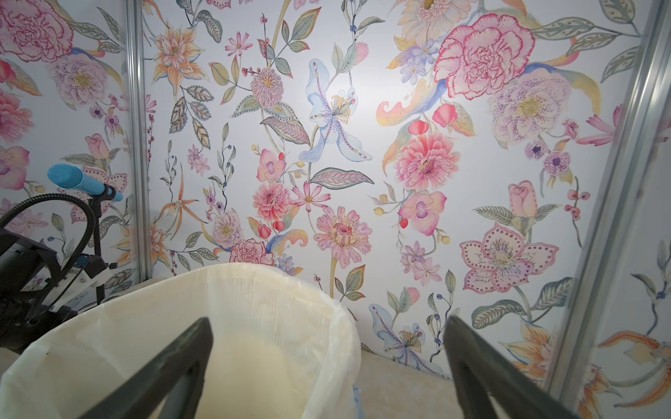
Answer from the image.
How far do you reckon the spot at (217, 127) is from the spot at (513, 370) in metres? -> 0.790 m
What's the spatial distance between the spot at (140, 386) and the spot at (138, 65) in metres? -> 1.009 m
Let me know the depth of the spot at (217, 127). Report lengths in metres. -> 0.708 m
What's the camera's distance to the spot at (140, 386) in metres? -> 0.062 m
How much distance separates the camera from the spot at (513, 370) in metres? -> 0.067 m
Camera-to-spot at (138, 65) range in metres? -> 0.761 m
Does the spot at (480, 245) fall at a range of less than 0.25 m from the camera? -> No
